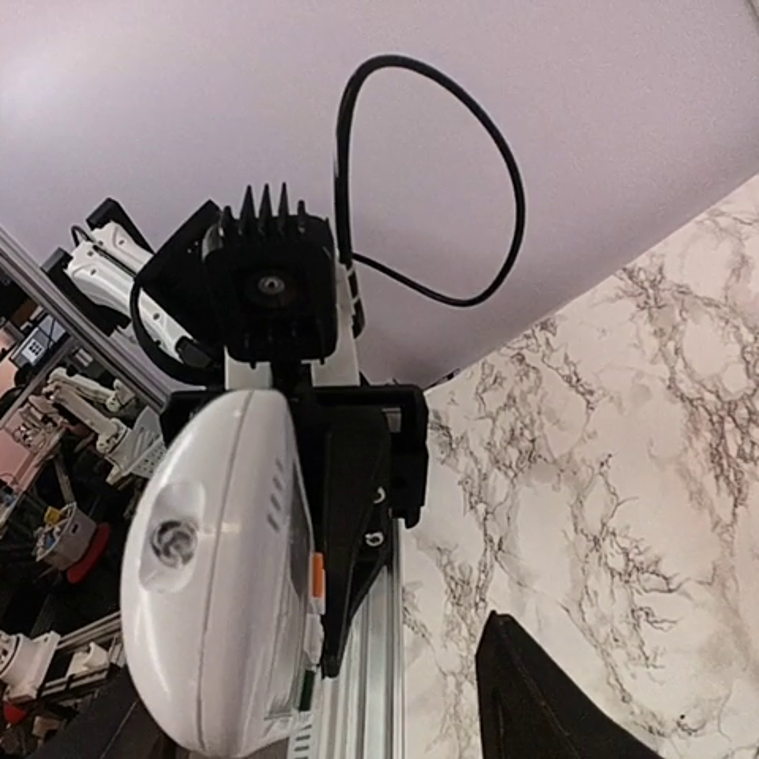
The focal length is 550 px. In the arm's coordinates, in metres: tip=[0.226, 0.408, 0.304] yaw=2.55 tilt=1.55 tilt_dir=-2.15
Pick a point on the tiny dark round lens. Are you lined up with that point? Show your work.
Tiny dark round lens: pixel (166, 543)
Going straight down, the gripper lands: below the picture
Offset right in the picture ≈ 0.008 m
Offset up in the picture ≈ -0.012 m, after correcting for the viewing angle (in raw pixels, the point is above the landing spot)
Picture right, in the arm's axes = (cos(yaw), sin(yaw)) = (cos(2.55), sin(2.55)) = (-0.830, 0.558)
Picture up, in the arm's axes = (-sin(yaw), cos(yaw)) = (-0.558, -0.830)
Move = offset right × picture right + offset up × picture up = 0.008 × (-0.830, 0.558) + (-0.012) × (-0.558, -0.830) = (0.000, 0.014) m
New position = tip + move = (0.226, 0.408) + (0.000, 0.014) = (0.226, 0.422) m
Length of the move = √(0.000² + 0.014²) = 0.014 m
Lined up (within 0.02 m)? 0.014 < 0.02, so yes
